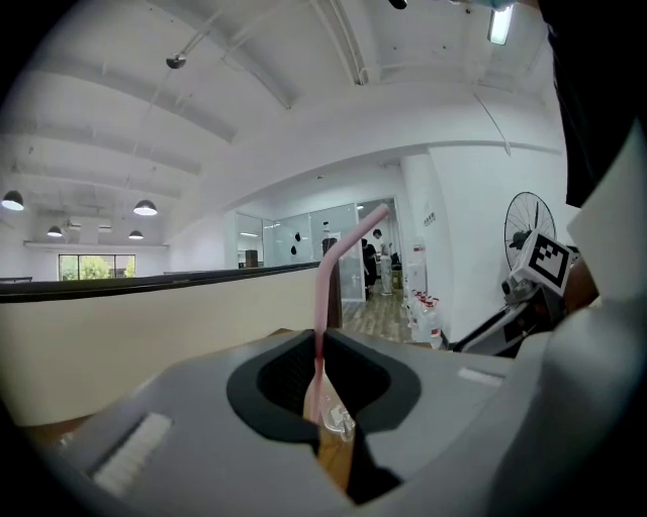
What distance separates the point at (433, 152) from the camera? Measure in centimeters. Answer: 122.8 cm.
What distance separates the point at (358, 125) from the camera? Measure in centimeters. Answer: 148.2 cm.
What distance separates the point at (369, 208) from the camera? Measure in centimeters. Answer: 358.0 cm.
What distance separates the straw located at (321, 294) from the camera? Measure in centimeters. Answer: 10.2 cm.
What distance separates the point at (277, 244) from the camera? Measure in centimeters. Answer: 438.4 cm.
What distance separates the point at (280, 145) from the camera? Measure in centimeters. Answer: 191.8 cm.
